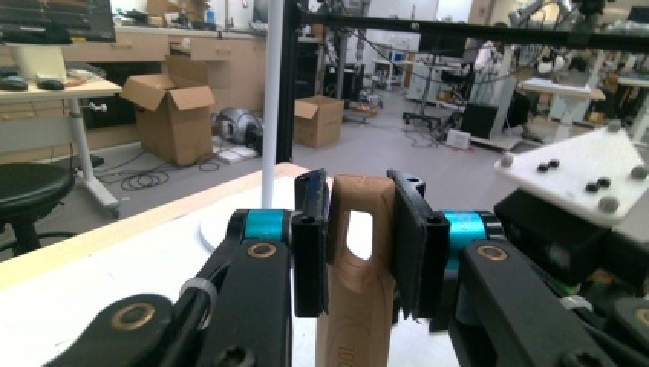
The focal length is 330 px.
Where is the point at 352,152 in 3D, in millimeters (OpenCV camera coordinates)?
(235, -261, 2794)

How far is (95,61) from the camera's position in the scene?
221.6cm

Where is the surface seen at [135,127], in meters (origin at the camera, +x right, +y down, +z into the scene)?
(-1.454, -0.427, 2.537)

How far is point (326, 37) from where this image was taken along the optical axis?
3.585 metres

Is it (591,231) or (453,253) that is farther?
(591,231)

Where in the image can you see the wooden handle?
(360, 259)

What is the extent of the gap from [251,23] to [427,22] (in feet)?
8.730

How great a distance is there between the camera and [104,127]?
239.0cm

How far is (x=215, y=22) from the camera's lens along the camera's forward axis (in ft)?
9.650

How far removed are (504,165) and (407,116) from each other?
3.835 m

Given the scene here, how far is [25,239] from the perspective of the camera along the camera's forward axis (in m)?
1.122

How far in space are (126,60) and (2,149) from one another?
1.051 metres

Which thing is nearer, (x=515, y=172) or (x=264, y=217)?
(x=264, y=217)

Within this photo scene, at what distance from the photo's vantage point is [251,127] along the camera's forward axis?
2.565 meters

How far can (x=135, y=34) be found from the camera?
2341 millimetres

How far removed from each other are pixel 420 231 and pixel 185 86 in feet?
8.286

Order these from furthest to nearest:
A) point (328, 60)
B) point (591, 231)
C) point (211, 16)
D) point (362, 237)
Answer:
1. point (328, 60)
2. point (211, 16)
3. point (362, 237)
4. point (591, 231)

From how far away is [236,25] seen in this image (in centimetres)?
312.0
